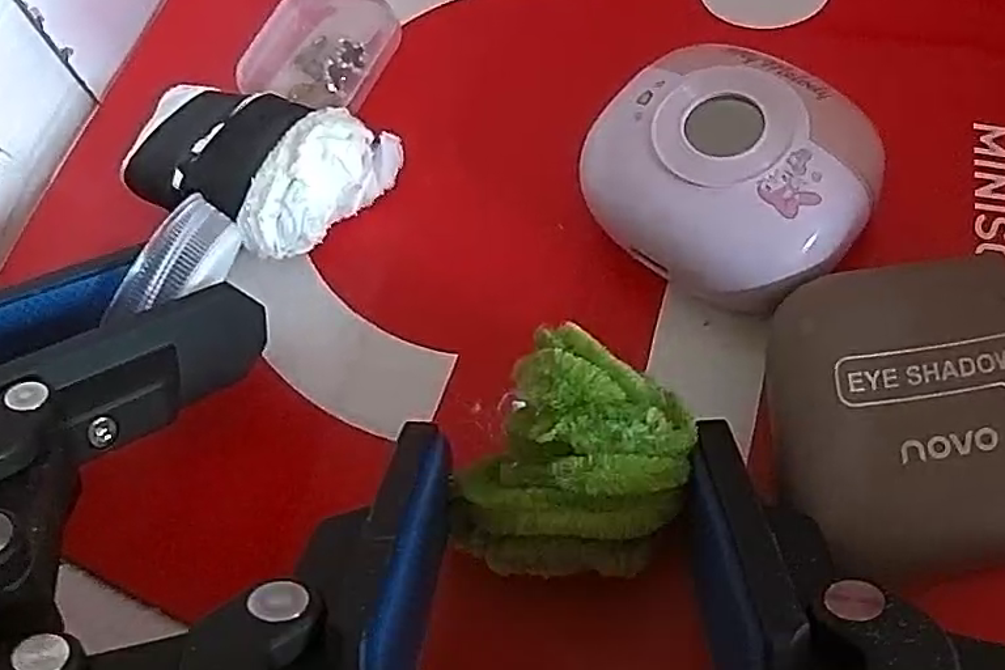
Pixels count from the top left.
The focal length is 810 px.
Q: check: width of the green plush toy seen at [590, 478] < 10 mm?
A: No.
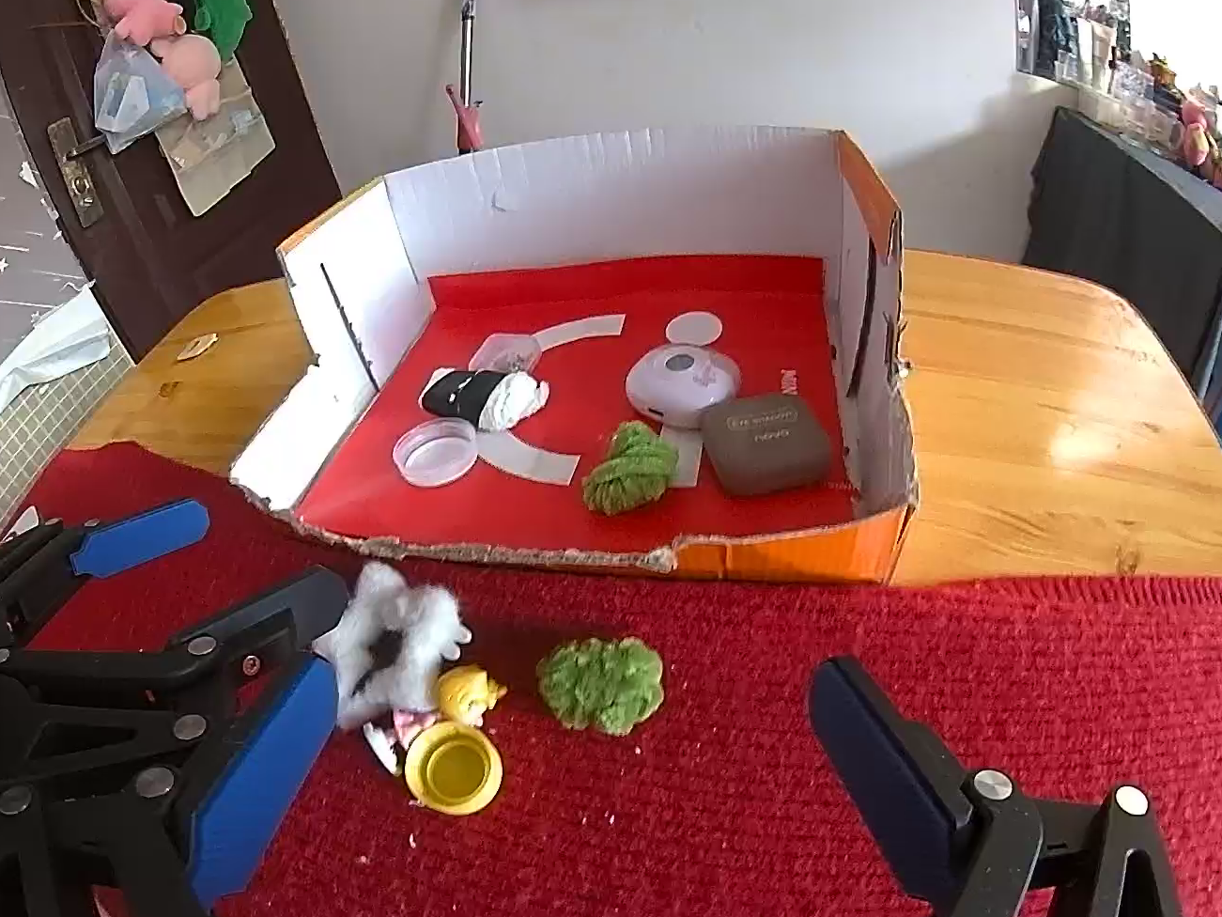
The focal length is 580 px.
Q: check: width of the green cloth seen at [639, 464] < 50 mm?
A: Yes.
